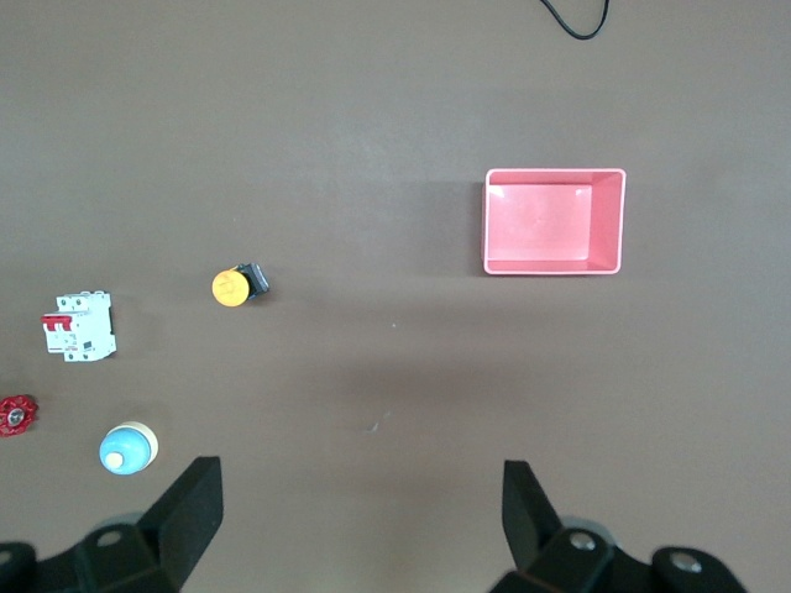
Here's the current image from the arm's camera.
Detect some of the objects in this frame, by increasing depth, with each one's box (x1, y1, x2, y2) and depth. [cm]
- yellow push button: [213, 269, 251, 306]; 50.3 cm
- white circuit breaker: [41, 292, 116, 362]; 53.0 cm
- pink plastic box: [482, 169, 625, 275]; 56.8 cm
- red valve handwheel: [0, 395, 38, 437]; 57.3 cm
- blue round button: [99, 426, 152, 476]; 57.8 cm

